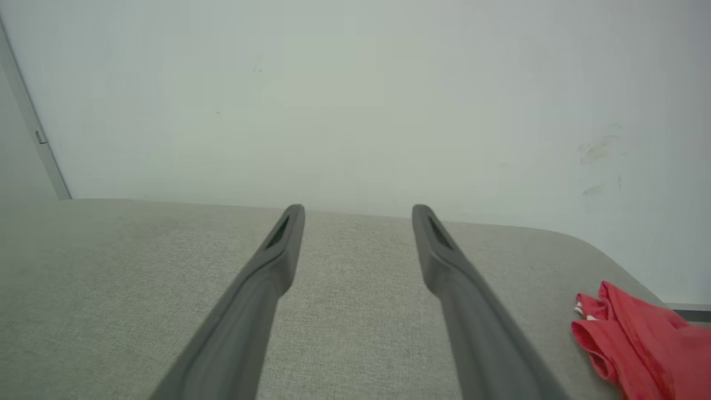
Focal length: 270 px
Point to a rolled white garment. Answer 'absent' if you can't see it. absent
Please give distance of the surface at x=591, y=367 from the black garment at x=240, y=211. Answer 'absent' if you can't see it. absent
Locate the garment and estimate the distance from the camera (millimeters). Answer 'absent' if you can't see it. x=639, y=338, 224 mm
